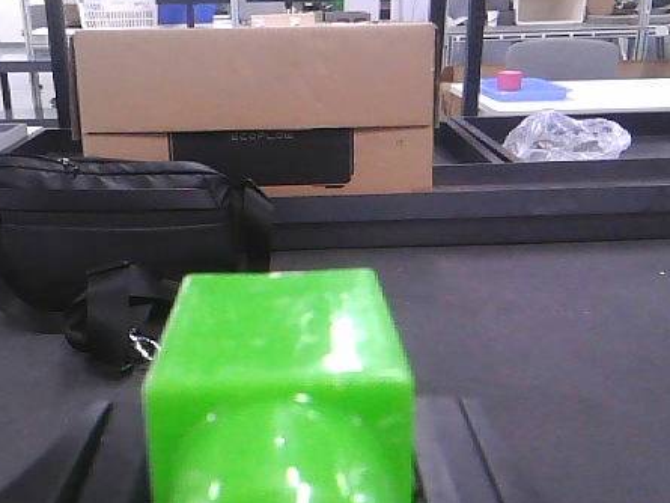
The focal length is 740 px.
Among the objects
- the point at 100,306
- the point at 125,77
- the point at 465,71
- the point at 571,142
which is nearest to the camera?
the point at 100,306

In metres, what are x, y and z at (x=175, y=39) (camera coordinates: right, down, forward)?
(-0.191, -0.255, 0.879)

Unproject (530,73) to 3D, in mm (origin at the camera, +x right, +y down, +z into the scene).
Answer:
(663, -610, 2602)

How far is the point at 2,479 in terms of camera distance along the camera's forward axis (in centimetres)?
52.6

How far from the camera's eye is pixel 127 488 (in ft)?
0.284

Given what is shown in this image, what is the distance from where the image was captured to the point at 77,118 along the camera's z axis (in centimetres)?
93.9

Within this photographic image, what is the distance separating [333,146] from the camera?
940 mm

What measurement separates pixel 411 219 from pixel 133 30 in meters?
0.416

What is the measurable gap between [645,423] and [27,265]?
597mm

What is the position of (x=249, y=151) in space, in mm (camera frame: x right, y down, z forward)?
(-107, -126, 927)

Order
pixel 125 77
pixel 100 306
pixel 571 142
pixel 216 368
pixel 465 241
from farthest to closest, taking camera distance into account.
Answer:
pixel 571 142, pixel 465 241, pixel 125 77, pixel 100 306, pixel 216 368

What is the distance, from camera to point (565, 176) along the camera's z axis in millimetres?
1231

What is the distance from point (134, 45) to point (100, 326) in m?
0.383

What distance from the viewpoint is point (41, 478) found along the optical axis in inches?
3.42

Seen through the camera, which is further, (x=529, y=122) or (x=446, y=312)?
(x=529, y=122)

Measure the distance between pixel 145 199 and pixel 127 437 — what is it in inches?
28.37

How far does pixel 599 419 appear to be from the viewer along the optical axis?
0.630 metres

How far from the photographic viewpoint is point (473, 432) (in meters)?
0.098

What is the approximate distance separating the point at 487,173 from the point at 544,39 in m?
1.581

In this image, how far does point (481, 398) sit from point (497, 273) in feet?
0.920

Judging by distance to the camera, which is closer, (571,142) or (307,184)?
(307,184)

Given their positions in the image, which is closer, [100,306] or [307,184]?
[100,306]

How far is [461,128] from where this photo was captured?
1.693 metres
